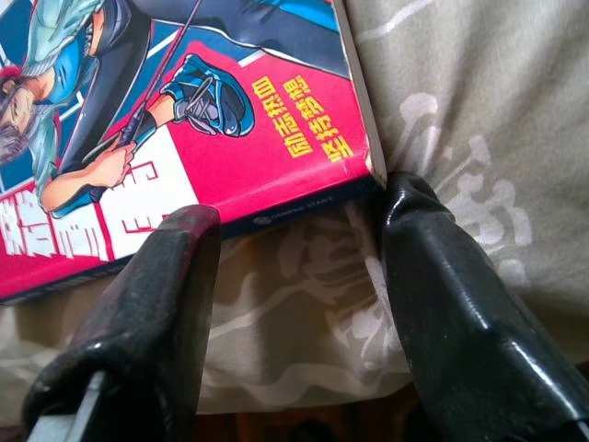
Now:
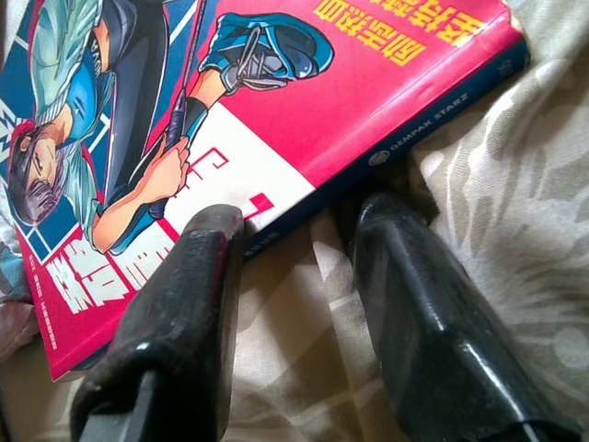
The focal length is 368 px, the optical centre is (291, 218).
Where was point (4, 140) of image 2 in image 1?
out of view
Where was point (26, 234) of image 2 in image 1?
out of view
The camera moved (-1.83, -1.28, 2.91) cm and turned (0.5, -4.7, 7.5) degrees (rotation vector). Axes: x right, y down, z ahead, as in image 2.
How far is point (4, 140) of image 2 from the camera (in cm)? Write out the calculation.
In image 1: out of view, so can't triangulate
Depth by eye ≈ 21.3 cm
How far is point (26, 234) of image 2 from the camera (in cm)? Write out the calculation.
In image 1: out of view, so can't triangulate
Depth by eye ≈ 18.8 cm
